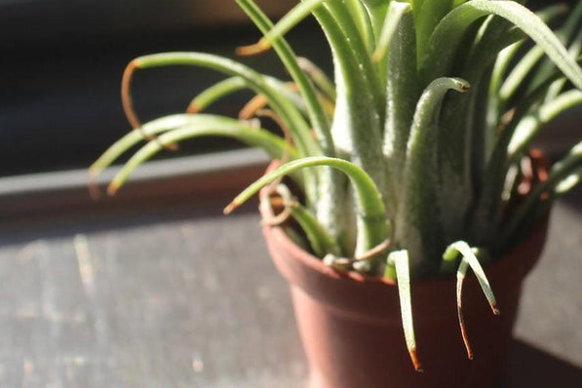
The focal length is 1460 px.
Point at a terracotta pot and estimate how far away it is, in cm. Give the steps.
Location: (377, 336)
Opposite edges: (297, 323), (510, 340)
Size in pixels = sqrt((510 - 297)^2 + (340 - 323)^2) = 214 px
True size ≈ 4.6 cm
Depth = focal length * true size / size in pixels = 1460 * 4.6 / 214 = 31.4 cm
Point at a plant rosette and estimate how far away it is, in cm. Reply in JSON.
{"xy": [409, 49], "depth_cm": 29.0}
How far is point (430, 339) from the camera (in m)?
0.307
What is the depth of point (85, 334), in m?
0.360
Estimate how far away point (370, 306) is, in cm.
30.2
